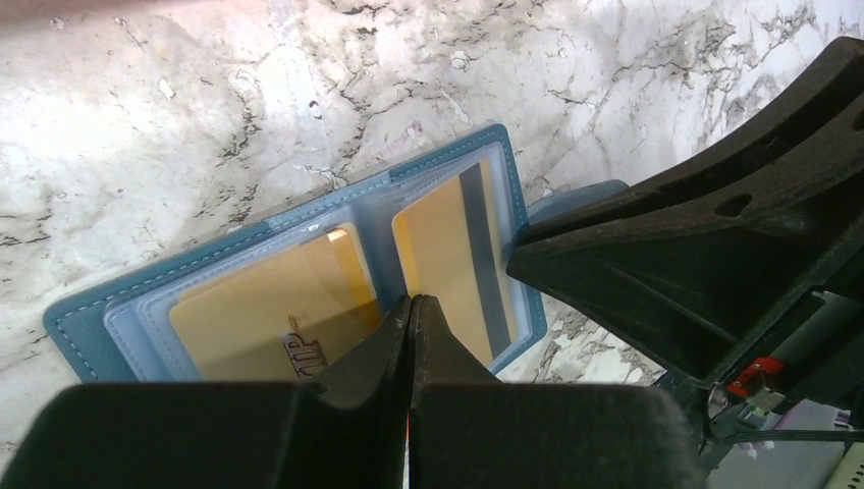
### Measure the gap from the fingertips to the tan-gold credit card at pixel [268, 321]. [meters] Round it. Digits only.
0.05

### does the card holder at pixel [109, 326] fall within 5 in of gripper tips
Yes.

